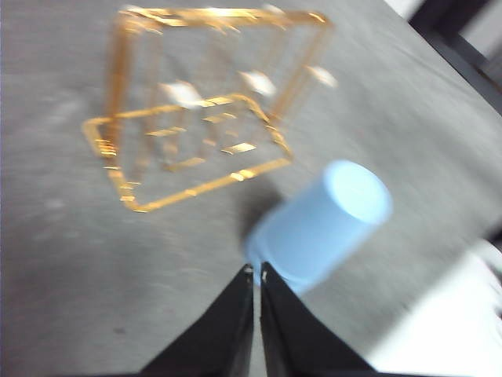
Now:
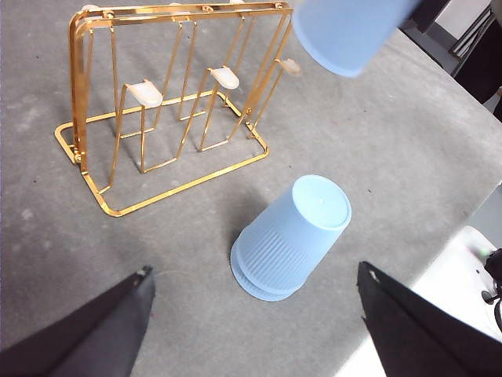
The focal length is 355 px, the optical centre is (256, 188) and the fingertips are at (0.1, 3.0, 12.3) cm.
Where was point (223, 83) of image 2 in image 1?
[257, 88]
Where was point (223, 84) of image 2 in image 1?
[256, 89]
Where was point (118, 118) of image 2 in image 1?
[151, 116]
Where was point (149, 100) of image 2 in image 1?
[186, 99]
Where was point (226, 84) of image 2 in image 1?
[258, 88]
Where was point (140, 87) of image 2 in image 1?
[176, 87]
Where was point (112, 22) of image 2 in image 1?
[156, 23]
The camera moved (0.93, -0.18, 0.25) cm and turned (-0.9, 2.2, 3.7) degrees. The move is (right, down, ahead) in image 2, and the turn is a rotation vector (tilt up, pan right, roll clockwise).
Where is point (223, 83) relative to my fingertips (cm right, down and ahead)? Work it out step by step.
Same point in image 1: (257, 88)
Lens distortion: small, but the parallax is too slight for a reliable depth
Estimated depth ≈ 31.5 cm
Right of the camera = (x - centre x) · depth / focal length = (223 - 256) · 31.5 / 355 = -2.9 cm
Down from the camera = (y - centre y) · depth / focal length = (83 - 188) · 31.5 / 355 = -9.3 cm
Offset = (right, down, depth) - fingertips = (-2.9, -9.3, 31.5) - (0.1, 3.0, 12.3) = (-3.0, -12.3, 19.2) cm
Between the fingers? no
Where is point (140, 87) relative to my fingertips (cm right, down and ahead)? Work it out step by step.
Same point in image 1: (176, 87)
Lens distortion: small, but the parallax is too slight for a reliable depth
Estimated depth ≈ 26.8 cm
Right of the camera = (x - centre x) · depth / focal length = (140 - 256) · 26.8 / 355 = -8.8 cm
Down from the camera = (y - centre y) · depth / focal length = (87 - 188) · 26.8 / 355 = -7.6 cm
Offset = (right, down, depth) - fingertips = (-8.8, -7.6, 26.8) - (0.1, 3.0, 12.3) = (-8.9, -10.6, 14.5) cm
Between the fingers? no
